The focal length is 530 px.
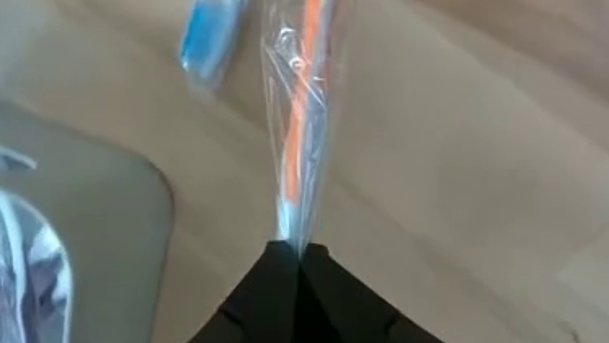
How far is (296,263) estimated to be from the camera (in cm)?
9.4

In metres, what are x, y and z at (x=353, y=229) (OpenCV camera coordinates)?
(0.020, 0.024, 0.223)

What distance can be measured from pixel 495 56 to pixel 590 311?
10.1cm

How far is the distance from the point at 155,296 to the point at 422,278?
0.128 metres

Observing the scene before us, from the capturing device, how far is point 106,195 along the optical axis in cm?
19.8

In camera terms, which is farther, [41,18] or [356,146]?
[41,18]

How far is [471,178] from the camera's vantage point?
0.670 ft

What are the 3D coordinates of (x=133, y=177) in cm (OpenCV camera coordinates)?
(-7.3, 0.2, 22.0)

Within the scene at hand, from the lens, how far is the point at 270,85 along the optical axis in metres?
0.217

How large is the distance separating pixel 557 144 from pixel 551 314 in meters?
0.066

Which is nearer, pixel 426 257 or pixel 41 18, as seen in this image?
pixel 426 257

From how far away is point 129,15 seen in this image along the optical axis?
0.228 metres

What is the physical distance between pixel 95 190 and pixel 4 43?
0.379ft

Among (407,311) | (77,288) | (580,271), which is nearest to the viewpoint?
(77,288)

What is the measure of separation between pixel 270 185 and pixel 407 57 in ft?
0.252

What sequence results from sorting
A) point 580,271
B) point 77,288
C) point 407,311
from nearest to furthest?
point 77,288 → point 580,271 → point 407,311

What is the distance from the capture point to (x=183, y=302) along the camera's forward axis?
0.258m

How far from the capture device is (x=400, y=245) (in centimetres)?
21.9

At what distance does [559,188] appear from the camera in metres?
0.196

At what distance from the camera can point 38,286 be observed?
24.0cm

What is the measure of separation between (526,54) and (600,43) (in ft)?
0.071

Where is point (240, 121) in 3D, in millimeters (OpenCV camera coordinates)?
(-28, -21, 225)
